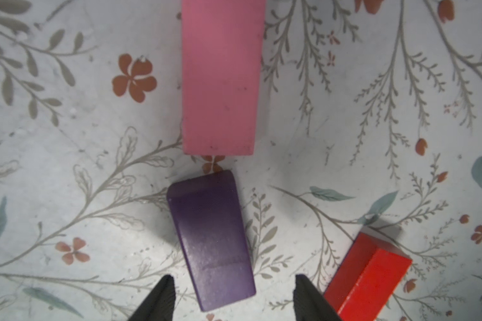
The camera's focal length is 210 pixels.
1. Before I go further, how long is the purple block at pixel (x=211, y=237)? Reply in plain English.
A ruler laid along the purple block at pixel (x=211, y=237) would read about 60 millimeters.
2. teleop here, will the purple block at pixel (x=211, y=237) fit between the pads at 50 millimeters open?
yes
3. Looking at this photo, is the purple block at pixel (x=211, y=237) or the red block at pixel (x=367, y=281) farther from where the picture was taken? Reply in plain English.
When the purple block at pixel (x=211, y=237) and the red block at pixel (x=367, y=281) are compared by camera distance, the farther is the red block.
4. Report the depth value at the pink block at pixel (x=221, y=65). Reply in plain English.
By my estimate, the pink block at pixel (x=221, y=65) is 75 millimeters from the camera.
